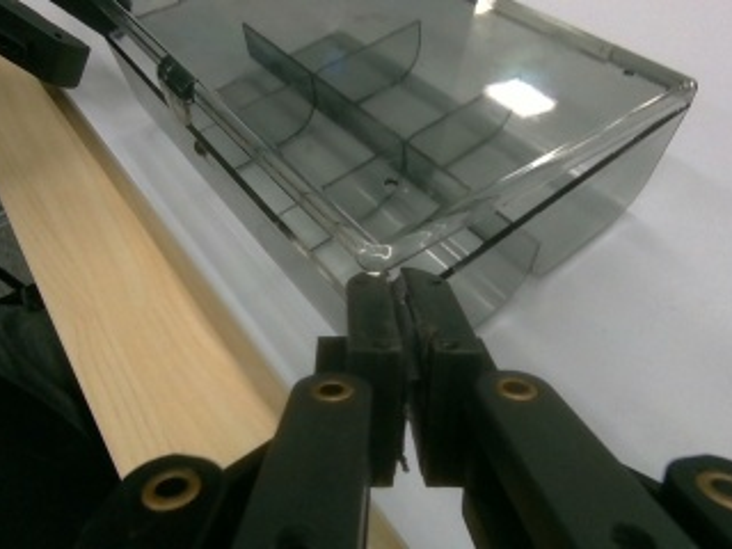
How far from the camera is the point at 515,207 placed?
13.1 centimetres

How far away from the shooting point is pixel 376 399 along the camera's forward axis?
0.254ft

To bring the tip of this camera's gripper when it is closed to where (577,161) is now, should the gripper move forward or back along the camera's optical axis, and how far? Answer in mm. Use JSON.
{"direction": "forward", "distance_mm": 26}

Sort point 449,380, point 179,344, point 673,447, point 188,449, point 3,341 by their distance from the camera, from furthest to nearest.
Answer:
point 3,341 > point 179,344 > point 188,449 > point 673,447 > point 449,380

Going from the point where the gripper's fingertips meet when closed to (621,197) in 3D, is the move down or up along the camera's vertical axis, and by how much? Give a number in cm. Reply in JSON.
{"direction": "up", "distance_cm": 3.2}

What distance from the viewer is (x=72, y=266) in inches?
8.37

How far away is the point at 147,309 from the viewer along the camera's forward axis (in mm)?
196

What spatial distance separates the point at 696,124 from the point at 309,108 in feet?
0.537

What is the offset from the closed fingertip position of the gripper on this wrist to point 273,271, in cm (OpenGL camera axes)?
(-3.8, 0.8, -6.4)

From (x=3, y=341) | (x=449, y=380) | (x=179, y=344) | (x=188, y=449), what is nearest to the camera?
(x=449, y=380)

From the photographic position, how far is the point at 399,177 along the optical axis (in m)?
0.199

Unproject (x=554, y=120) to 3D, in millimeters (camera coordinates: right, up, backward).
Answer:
(73, 60, -195)

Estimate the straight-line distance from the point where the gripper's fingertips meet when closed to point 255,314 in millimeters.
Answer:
69

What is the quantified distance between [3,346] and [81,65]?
19.0 cm

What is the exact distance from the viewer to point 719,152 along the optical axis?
7.90 inches

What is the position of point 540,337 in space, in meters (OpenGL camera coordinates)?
(0.055, -0.020, -0.158)

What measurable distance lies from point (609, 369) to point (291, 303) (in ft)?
0.332

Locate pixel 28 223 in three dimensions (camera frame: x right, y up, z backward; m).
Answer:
(-0.161, 0.025, -0.230)

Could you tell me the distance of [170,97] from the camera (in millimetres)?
167

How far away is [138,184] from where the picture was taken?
0.210m

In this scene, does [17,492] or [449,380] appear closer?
[449,380]

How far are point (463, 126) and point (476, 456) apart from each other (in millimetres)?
170

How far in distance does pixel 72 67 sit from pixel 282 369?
0.165 m

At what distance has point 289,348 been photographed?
0.519 ft

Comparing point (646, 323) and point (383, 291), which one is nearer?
point (383, 291)

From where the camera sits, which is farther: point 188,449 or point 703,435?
point 188,449

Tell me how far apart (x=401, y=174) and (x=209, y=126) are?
77 millimetres
